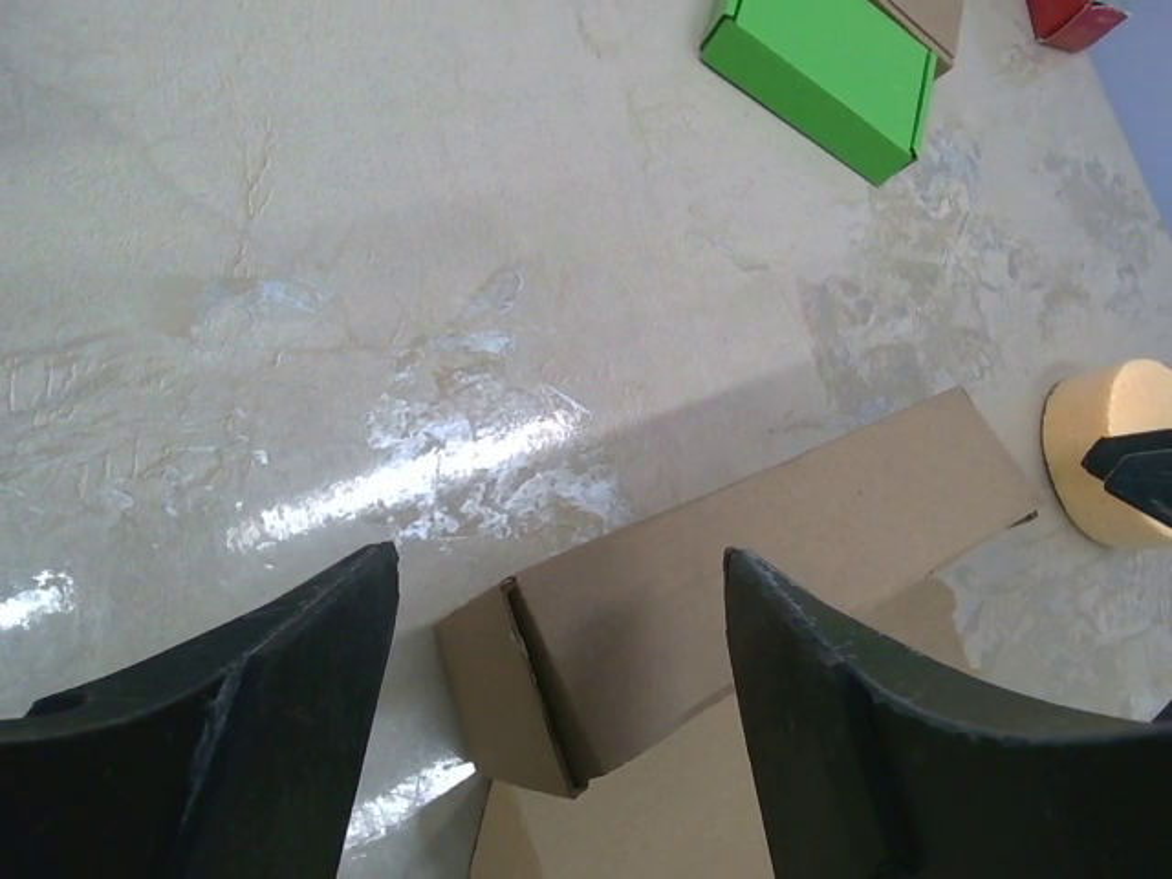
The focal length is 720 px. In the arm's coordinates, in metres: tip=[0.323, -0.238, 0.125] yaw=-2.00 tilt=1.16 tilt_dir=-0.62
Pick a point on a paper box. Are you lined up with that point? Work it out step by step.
Paper box: pixel (592, 654)
Where the gripper would land if lowered straight down: (522, 573)
Offset right in the picture ≈ 0.017 m
Offset up in the picture ≈ -0.018 m
Picture right, in the arm's axes = (cos(yaw), sin(yaw)) = (cos(-2.00), sin(-2.00)) = (-0.416, -0.909)
Picture up, in the arm's axes = (-sin(yaw), cos(yaw)) = (0.909, -0.416)
Move = offset right × picture right + offset up × picture up = 0.017 × (-0.416, -0.909) + (-0.018) × (0.909, -0.416) = (-0.023, -0.008) m
Target = tip + move = (0.323, -0.238) + (-0.023, -0.008) = (0.300, -0.246) m
Distance to move = √((-0.023)² + (-0.008)²) = 0.024 m
Lined up (within 0.02 m)? 0.024 ≥ 0.02, so no
